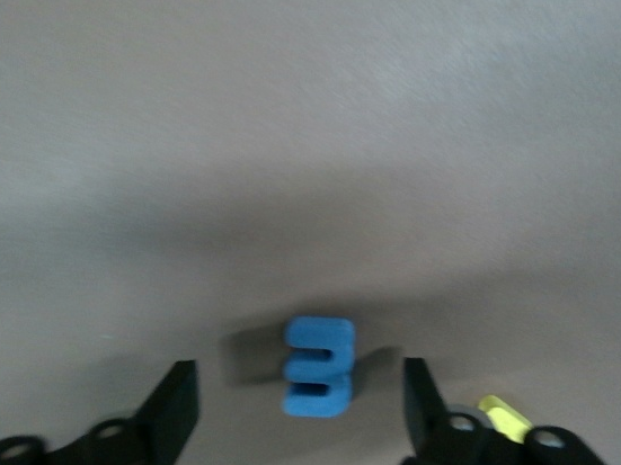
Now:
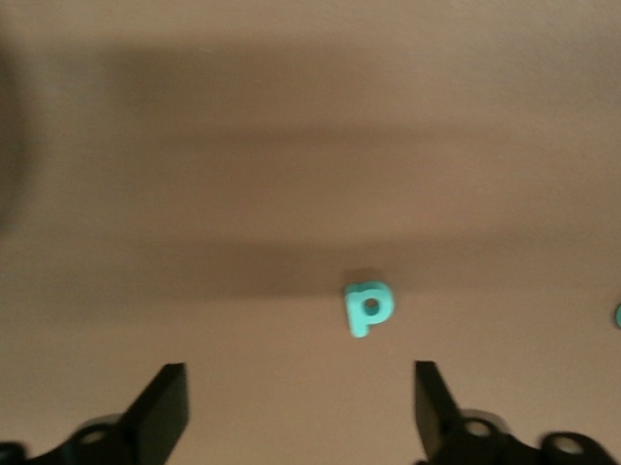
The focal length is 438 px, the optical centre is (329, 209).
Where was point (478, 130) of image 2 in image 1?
[455, 339]
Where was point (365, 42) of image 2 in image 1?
[286, 281]
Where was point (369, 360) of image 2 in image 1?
out of view
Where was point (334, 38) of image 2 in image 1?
[249, 288]
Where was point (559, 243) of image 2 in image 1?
[619, 445]
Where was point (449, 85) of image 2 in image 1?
[400, 300]
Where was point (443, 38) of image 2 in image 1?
[375, 253]
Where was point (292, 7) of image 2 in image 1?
[193, 268]
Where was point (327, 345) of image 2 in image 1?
out of view
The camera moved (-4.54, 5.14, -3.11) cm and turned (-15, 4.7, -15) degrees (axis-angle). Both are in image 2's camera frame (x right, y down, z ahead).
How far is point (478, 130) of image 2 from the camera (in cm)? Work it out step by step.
Same point in image 1: (455, 339)
Lens distortion: small
With the camera's turn undone = (455, 339) rotated by (15, -4.7, 15) degrees = (391, 242)
Shift in y = 242 − 130 = 112 px
Pixels from centre = 242 − 209 = 33 px
Depth = (focal length × move down − pixels from centre × move ahead) ÷ shift = (438 × 5.14 − 33 × (-3.11)) ÷ 112 = (2251.32 − (-102.63)) ÷ 112 = 2353.95 ÷ 112 = 21.0 cm
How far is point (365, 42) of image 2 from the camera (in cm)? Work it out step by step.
Same point in image 1: (286, 281)
Lens distortion: small
With the camera's turn undone = (286, 281) rotated by (15, -4.7, 15) degrees = (248, 149)
Shift in x = 248 − 365 = -117 px
Pixels from centre = 248 − 329 = -81 px
Depth = (focal length × move right − pixels from centre × move ahead) ÷ shift = (438 × (-4.54) − (-81) × (-3.11)) ÷ (-117) = (-1988.52 − 251.91) ÷ (-117) = -2240.43 ÷ (-117) = 19.1 cm
